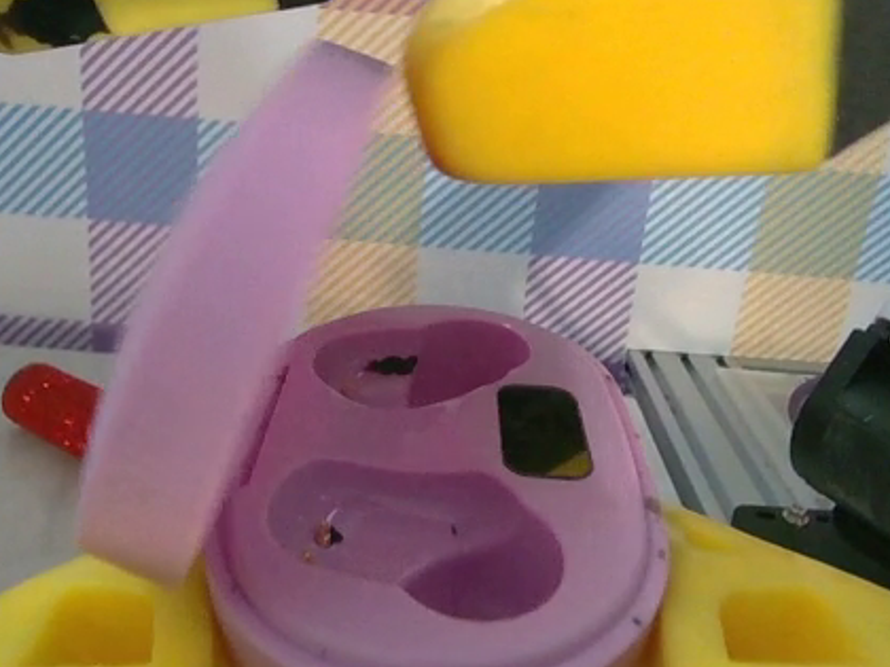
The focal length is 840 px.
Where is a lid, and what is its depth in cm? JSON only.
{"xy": [215, 318], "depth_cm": 5.8}
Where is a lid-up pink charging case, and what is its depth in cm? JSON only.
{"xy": [412, 492], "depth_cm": 7.4}
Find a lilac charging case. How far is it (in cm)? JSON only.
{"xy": [365, 646], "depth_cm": 5.6}
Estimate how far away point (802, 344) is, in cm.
68.5
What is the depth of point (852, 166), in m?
0.640
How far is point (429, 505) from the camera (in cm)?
7.3
